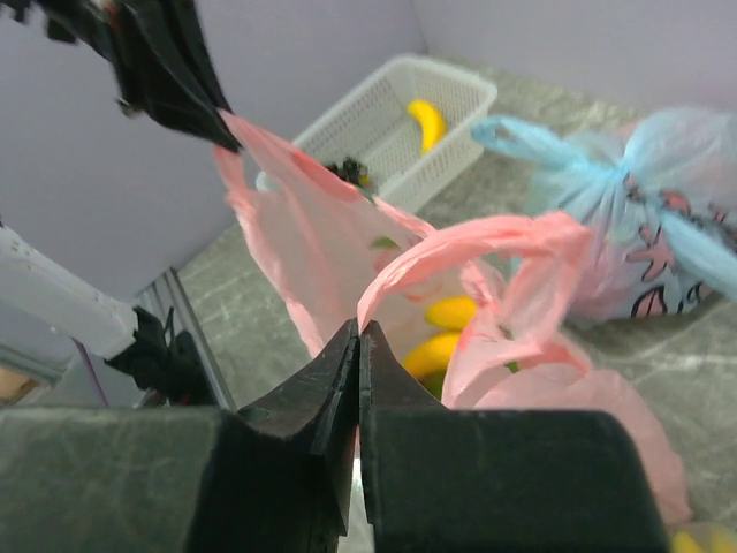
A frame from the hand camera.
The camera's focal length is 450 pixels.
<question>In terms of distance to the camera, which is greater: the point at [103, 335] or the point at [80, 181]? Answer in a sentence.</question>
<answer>The point at [80, 181] is the more distant one.</answer>
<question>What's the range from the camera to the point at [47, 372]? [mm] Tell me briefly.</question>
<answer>Close to 861 mm.</answer>
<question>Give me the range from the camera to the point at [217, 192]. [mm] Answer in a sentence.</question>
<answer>It's roughly 880 mm from the lens.</answer>
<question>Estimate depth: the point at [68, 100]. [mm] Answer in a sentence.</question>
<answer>I'd say 685 mm.</answer>
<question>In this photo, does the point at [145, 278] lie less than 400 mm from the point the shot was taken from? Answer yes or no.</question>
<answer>no</answer>
